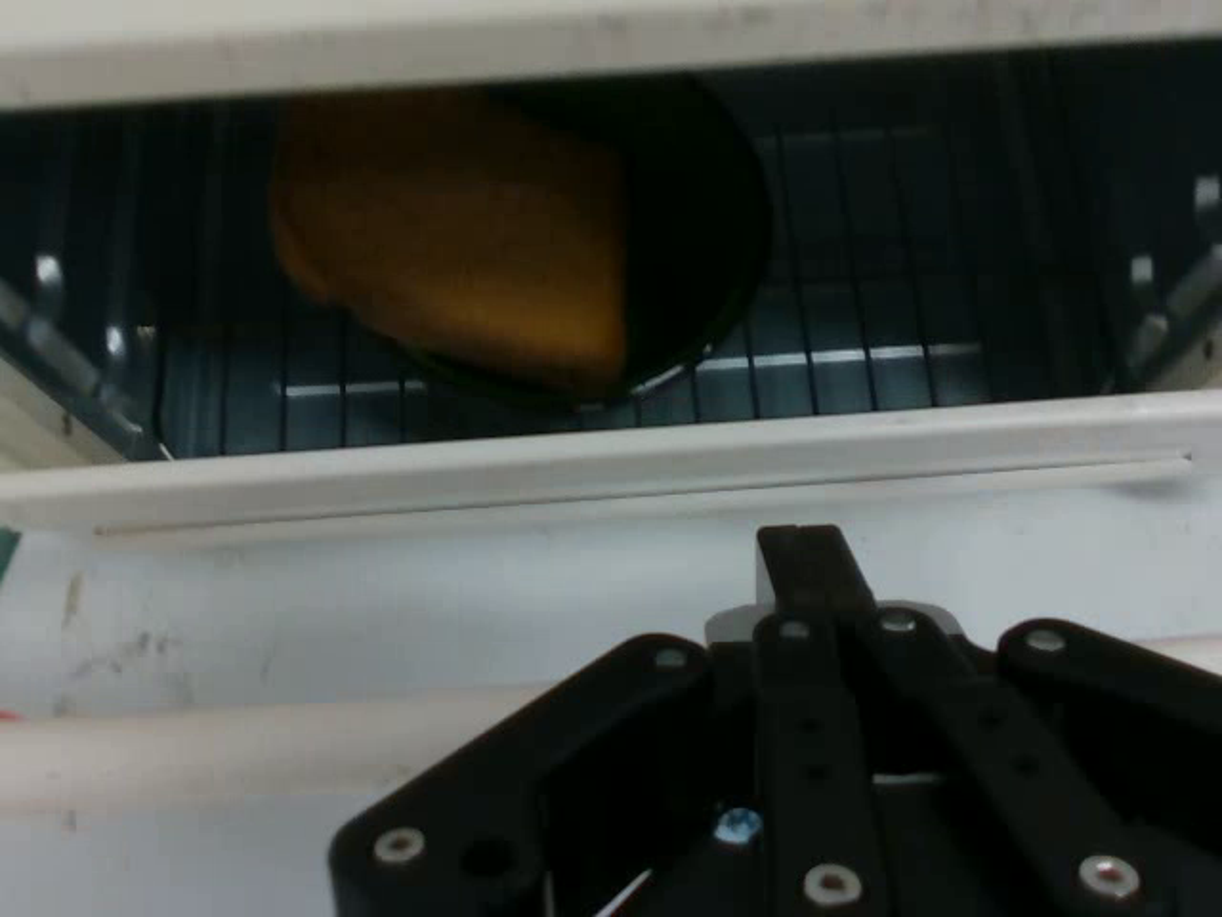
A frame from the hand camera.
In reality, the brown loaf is 5.2 in wide.
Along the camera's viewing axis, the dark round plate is 17.7 in out.
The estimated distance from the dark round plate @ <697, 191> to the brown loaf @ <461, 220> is 3.7 in.
